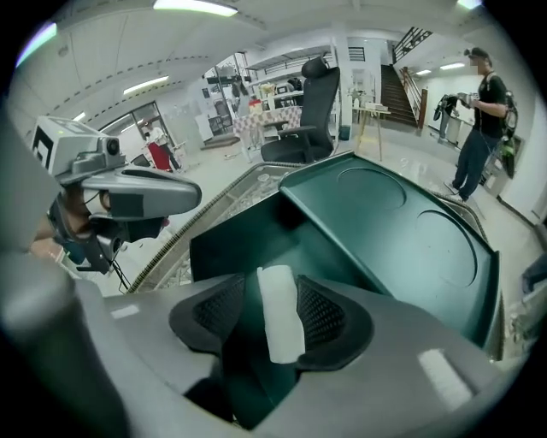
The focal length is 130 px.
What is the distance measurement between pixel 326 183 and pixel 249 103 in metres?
2.102

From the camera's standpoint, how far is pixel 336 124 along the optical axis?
2.010 metres

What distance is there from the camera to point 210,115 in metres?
4.477

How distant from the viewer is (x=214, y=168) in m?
2.547

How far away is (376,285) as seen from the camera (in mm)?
66

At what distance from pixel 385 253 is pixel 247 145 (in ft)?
7.936

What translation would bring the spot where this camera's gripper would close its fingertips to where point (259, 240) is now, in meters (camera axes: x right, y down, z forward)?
(-0.012, -0.015, 0.075)

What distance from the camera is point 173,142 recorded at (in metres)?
3.492

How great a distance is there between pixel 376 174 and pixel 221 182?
6.928ft

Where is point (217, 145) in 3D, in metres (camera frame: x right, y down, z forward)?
(-1.853, -2.341, 3.863)

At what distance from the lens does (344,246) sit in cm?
9.0

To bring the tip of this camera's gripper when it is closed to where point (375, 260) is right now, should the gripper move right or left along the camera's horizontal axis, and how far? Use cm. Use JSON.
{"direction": "right", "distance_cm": 8.1}

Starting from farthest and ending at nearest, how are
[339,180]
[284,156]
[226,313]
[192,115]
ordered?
[192,115]
[284,156]
[339,180]
[226,313]

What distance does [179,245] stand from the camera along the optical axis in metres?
0.222

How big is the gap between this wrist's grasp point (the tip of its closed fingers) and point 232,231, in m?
0.073

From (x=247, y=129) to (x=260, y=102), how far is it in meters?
0.459

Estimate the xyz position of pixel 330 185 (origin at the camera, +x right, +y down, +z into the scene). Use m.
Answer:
(0.067, -0.034, 0.141)

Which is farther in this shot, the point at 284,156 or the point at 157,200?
the point at 284,156

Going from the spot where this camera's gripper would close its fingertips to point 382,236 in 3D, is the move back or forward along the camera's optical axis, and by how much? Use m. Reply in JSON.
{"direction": "back", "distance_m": 0.021}

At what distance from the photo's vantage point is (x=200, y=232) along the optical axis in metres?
0.244

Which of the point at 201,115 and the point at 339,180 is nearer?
the point at 339,180

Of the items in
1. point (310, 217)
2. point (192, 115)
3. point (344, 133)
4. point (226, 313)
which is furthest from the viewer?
point (192, 115)

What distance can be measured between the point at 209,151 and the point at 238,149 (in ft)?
4.724

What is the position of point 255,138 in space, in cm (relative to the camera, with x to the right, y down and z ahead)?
(-30.9, -143.3, 221.4)

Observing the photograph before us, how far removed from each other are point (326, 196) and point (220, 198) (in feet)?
0.810

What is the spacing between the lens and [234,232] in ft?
0.519

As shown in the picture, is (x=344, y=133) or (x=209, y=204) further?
(x=344, y=133)
